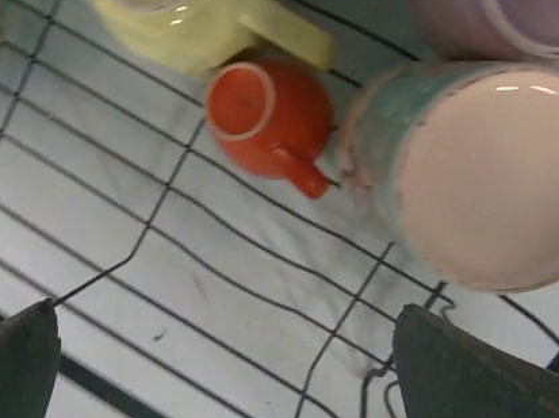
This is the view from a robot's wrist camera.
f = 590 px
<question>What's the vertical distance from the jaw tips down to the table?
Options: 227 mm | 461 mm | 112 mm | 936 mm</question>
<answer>227 mm</answer>
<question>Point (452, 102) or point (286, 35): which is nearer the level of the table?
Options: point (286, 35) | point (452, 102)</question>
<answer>point (286, 35)</answer>
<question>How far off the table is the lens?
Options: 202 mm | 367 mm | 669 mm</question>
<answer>367 mm</answer>
